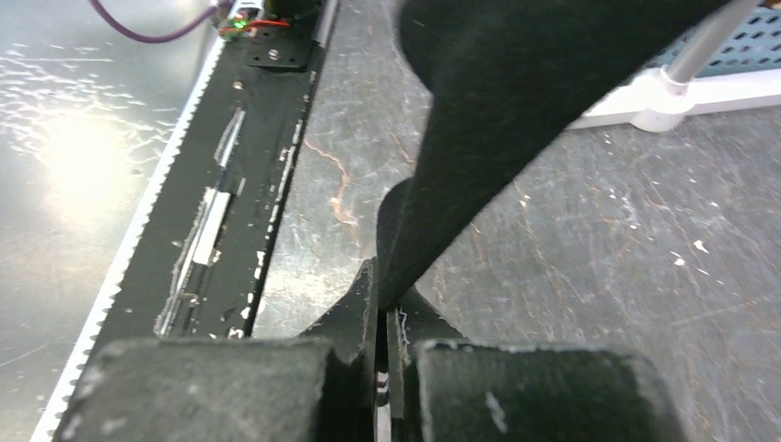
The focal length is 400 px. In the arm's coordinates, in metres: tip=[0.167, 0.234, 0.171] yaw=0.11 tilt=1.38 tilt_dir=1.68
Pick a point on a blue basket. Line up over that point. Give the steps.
Blue basket: at (750, 52)
Going straight down, the gripper lands at: (390, 349)
Error right in the image ≈ 0.337 m
Error up in the image ≈ 0.258 m
Image right, in the arm's axes = (cos(yaw), sin(yaw)) = (cos(0.11), sin(0.11)) = (0.994, 0.110)
Image up, in the arm's axes = (-sin(yaw), cos(yaw)) = (-0.110, 0.994)
Move = error right * image right + error up * image up = 0.337 * (0.994, 0.110) + 0.258 * (-0.110, 0.994) = (0.307, 0.294) m
Target = tip + move = (0.167, 0.234) + (0.307, 0.294) = (0.474, 0.528) m
Length of the move = sqrt(0.307^2 + 0.294^2) = 0.425 m
Already lined up (within 0.02 m)? 0.425 >= 0.02, so no
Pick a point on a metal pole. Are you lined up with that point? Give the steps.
Metal pole: at (719, 25)
Going straight down, the gripper lands at: (390, 349)
Error right in the image ≈ 0.251 m
Error up in the image ≈ 0.217 m
Image right, in the arm's axes = (cos(yaw), sin(yaw)) = (cos(0.11), sin(0.11)) = (0.994, 0.110)
Image up, in the arm's axes = (-sin(yaw), cos(yaw)) = (-0.110, 0.994)
Move = error right * image right + error up * image up = 0.251 * (0.994, 0.110) + 0.217 * (-0.110, 0.994) = (0.226, 0.243) m
Target = tip + move = (0.167, 0.234) + (0.226, 0.243) = (0.393, 0.477) m
Length of the move = sqrt(0.226^2 + 0.243^2) = 0.332 m
Lined up (within 0.02 m)? 0.332 >= 0.02, so no
